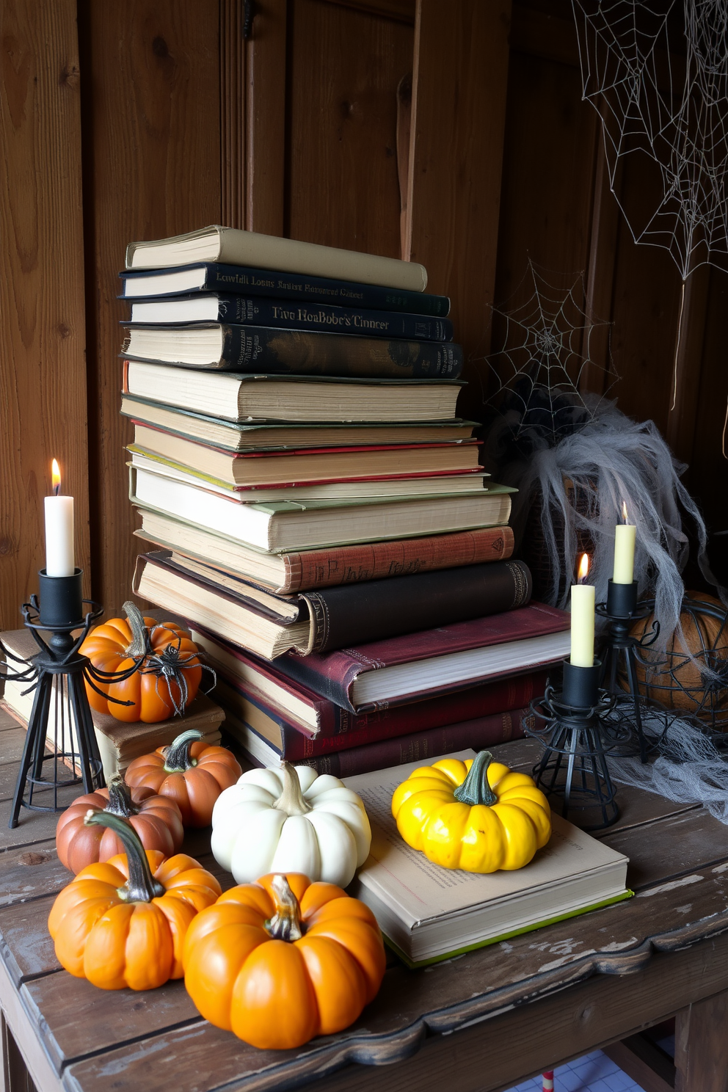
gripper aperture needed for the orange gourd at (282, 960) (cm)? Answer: 9.6
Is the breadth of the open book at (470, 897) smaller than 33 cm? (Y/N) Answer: Y
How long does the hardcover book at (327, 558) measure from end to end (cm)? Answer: 25.2
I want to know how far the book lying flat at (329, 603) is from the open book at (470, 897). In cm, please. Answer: 21.4
